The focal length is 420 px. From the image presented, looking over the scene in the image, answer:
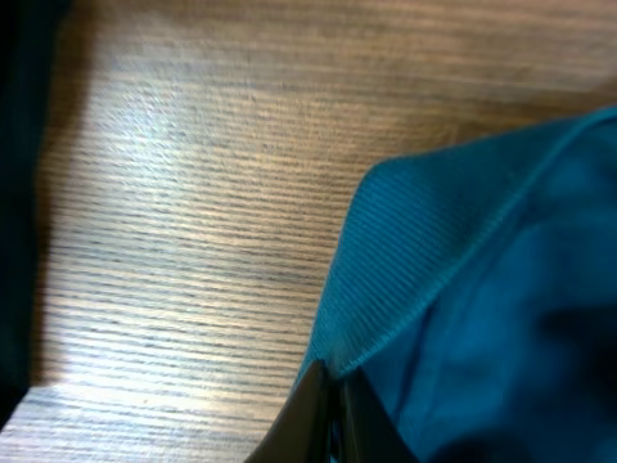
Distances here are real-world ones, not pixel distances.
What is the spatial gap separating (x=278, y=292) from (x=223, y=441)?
0.053 meters

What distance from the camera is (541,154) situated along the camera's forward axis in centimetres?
9.3

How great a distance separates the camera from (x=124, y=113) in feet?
0.375

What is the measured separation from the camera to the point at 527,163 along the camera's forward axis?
0.307 feet

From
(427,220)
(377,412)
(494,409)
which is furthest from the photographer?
(494,409)

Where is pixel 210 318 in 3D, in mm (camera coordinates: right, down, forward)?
(-29, 25, 124)

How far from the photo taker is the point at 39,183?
4.68 inches

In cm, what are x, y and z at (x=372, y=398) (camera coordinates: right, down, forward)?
(1.1, 2.9, 7.3)

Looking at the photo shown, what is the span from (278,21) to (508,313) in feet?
0.335

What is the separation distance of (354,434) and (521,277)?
0.077 metres

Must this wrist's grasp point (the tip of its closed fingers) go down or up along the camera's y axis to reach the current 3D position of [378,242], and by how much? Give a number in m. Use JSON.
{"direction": "up", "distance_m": 0.031}

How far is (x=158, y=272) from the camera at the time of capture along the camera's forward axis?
12.2cm

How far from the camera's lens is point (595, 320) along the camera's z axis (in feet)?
0.379

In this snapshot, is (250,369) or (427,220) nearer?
(427,220)

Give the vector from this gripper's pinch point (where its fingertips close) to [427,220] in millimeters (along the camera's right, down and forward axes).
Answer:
(22, -37, 2)

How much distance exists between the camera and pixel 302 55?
0.358 ft

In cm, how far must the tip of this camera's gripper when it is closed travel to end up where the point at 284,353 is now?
3.3

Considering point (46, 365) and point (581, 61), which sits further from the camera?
point (46, 365)

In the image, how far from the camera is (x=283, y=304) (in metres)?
0.123

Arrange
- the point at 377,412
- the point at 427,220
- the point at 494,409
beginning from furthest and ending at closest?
the point at 494,409 > the point at 427,220 > the point at 377,412

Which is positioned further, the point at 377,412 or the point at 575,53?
the point at 575,53

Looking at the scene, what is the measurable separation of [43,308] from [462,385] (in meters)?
0.125

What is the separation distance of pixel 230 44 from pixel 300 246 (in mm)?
56

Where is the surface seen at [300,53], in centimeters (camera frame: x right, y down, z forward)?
(-0.2, -4.6, 10.9)

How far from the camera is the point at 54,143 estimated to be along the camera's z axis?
117 mm

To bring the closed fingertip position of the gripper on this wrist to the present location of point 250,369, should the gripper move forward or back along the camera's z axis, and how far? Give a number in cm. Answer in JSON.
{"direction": "forward", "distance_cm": 3.2}

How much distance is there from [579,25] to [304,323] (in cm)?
11.0
